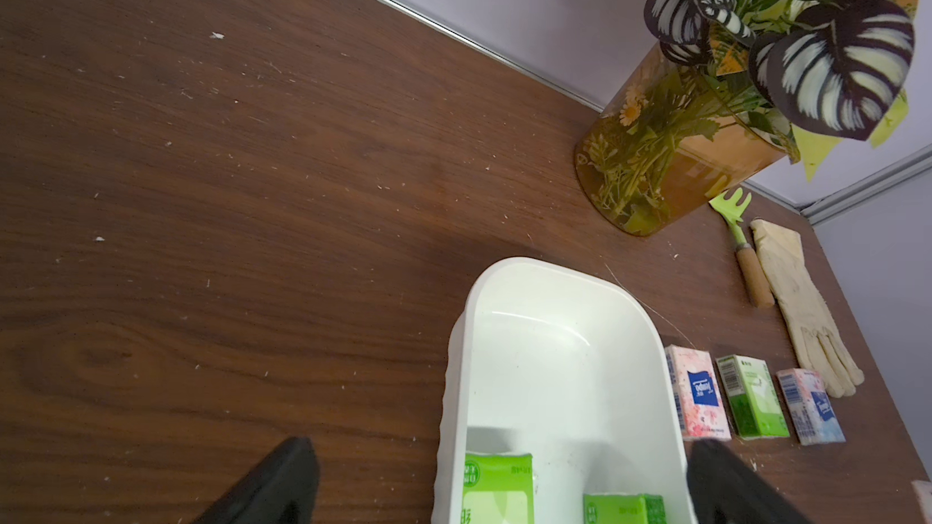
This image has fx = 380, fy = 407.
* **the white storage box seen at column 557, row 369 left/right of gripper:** right
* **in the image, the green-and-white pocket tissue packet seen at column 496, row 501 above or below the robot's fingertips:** below
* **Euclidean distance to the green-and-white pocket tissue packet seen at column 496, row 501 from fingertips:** 16 cm
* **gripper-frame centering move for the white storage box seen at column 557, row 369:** 4 cm right / 15 cm down
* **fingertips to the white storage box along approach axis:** 17 cm
